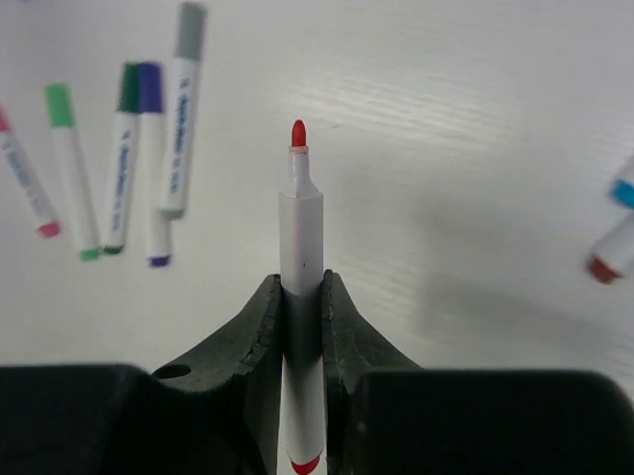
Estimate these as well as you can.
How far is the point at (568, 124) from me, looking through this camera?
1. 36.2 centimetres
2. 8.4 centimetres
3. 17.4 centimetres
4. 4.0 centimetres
3
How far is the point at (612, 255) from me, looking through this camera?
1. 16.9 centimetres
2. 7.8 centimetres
1
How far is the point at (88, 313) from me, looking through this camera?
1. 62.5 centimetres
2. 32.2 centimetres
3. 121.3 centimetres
2
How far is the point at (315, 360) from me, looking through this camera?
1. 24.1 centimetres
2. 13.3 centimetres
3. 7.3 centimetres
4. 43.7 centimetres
2
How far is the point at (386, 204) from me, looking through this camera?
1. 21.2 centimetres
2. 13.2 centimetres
1
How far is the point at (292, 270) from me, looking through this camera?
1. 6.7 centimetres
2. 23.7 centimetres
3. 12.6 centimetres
3
